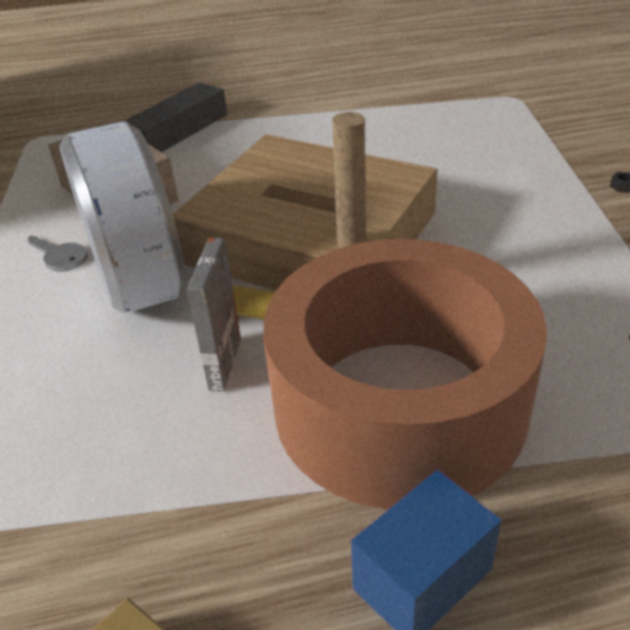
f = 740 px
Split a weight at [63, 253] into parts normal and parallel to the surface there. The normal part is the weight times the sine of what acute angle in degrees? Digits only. 89
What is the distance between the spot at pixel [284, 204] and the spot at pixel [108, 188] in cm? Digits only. 10.0
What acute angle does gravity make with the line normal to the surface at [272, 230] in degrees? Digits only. 0
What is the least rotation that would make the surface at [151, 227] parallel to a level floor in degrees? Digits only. 69
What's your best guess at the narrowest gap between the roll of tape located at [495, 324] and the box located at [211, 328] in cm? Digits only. 2.3
